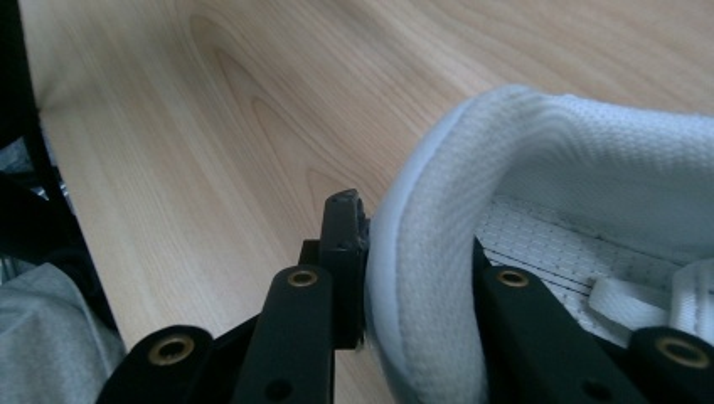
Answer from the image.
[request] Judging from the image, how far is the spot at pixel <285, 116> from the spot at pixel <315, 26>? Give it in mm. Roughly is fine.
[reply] 60 mm
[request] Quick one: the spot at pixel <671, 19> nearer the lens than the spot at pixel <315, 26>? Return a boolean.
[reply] true
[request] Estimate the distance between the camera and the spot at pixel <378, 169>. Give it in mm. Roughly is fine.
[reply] 176 mm
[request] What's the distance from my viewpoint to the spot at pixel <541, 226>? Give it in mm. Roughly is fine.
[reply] 124 mm
